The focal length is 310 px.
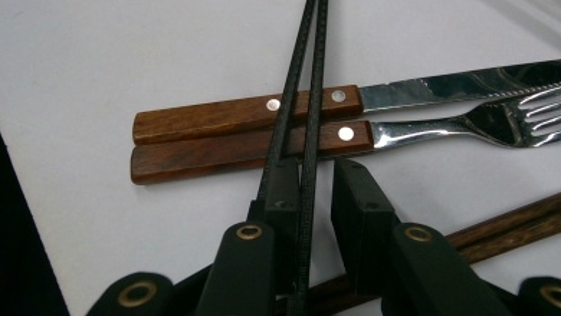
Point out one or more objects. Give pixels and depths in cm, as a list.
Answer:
- knife (239, 117): 12.8 cm

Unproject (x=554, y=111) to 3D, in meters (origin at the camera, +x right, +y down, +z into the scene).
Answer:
(0.110, -0.019, 0.123)

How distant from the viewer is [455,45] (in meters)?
0.15

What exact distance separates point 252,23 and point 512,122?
0.13m

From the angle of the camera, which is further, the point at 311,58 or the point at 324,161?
the point at 311,58

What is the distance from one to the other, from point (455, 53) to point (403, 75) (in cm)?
2.8

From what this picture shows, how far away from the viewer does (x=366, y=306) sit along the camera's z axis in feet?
0.34

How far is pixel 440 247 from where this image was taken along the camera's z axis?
6.1 cm

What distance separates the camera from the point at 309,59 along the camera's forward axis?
0.15 metres

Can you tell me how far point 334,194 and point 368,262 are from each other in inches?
1.01

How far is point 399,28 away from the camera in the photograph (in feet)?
0.50

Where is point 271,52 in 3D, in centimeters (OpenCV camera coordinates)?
(-0.5, -5.2, 15.4)

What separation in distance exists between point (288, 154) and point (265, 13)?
3.52 inches

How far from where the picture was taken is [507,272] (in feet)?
0.34

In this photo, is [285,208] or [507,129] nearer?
[285,208]

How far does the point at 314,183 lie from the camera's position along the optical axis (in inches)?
3.66

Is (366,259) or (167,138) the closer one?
(366,259)

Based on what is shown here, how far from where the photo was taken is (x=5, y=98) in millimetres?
158
